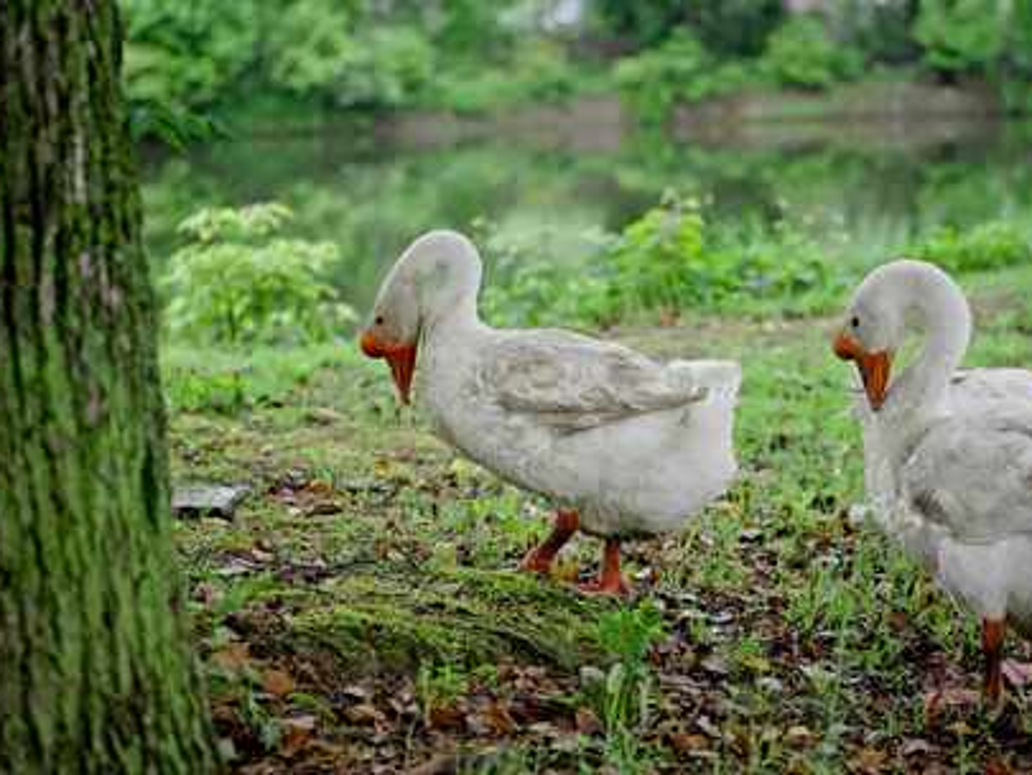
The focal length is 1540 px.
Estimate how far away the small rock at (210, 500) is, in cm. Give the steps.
Opposite edges: (171, 496), (243, 499)
Real size: about 29.6 cm
Size in the image = sqrt((243 - 171)^2 + (499 - 496)^2) = 72 px
Depth = focal length * real size / size in the image = 1540 * 29.6 / 72 = 633.1 cm
